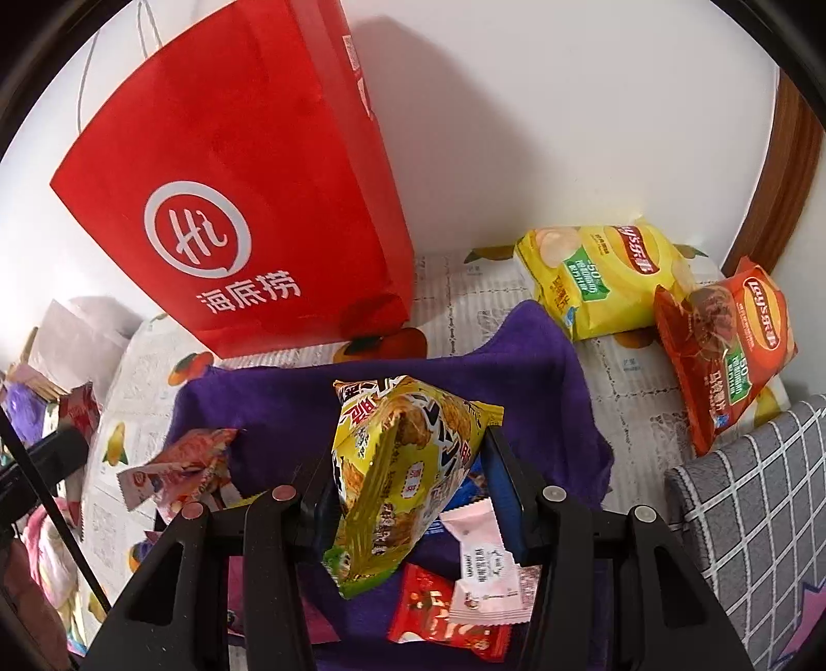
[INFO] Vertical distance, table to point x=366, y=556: 4.4 inches.
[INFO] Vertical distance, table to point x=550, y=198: 2.2 inches.
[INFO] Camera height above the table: 8.2 inches.
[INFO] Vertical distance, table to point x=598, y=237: 2.3 inches.
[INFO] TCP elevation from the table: 3.3 inches.
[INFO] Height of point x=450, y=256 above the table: 0.0 inches.
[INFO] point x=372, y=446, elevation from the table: 5.5 inches.
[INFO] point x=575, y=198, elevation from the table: 2.1 inches.
